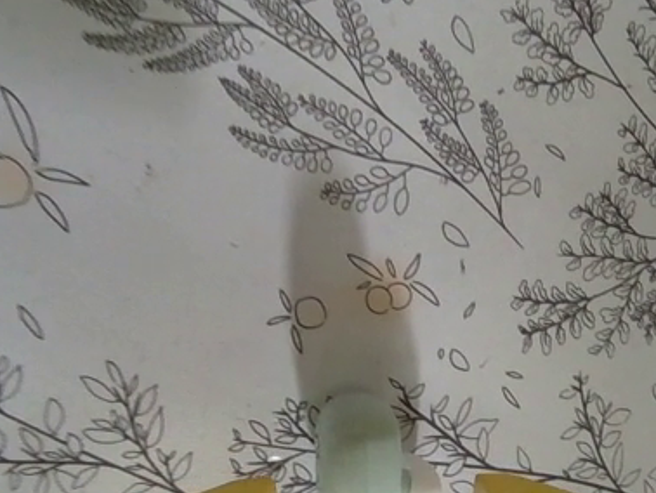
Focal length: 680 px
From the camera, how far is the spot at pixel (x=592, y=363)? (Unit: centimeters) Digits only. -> 13.6
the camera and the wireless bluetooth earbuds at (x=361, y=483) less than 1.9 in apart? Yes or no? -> no
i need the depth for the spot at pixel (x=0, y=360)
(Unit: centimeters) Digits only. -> 10.4
